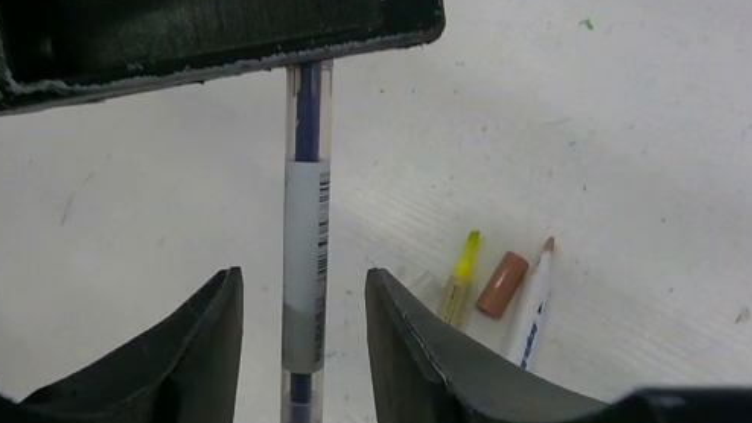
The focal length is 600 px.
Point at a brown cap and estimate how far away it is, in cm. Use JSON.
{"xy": [497, 295], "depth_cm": 27.2}
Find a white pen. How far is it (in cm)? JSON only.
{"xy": [536, 292], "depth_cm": 26.7}
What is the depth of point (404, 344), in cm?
9.5
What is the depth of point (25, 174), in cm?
46.9
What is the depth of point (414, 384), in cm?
8.4
